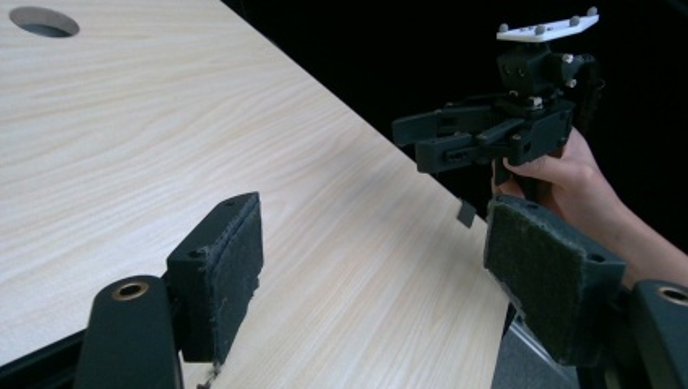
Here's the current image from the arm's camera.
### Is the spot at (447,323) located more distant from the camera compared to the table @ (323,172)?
nope

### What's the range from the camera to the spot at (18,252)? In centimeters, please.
20.1 cm

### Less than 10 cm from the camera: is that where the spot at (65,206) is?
nope

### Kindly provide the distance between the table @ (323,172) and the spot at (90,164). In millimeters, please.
202 mm

